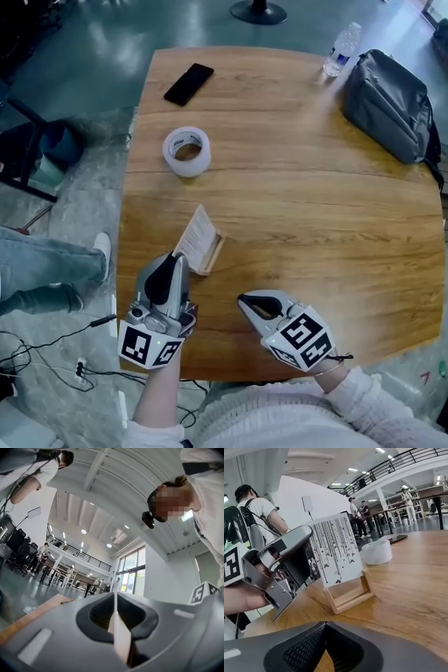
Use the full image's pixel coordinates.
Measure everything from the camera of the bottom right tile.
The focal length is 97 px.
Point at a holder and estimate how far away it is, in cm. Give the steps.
Location: (347, 594)
Endpoints: (328, 602), (371, 582)
Span in pixels = sqrt((371 - 328)**2 + (602 - 582)**2) = 47 px
Actual span ~ 10.0 cm
Depth = focal length * actual span / span in pixels = 97 * 10.0 / 47 = 20.6 cm
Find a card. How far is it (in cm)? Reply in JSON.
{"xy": [335, 548], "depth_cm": 18.8}
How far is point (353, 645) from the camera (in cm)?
6.4
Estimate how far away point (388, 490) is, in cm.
360.8
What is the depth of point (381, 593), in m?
0.199
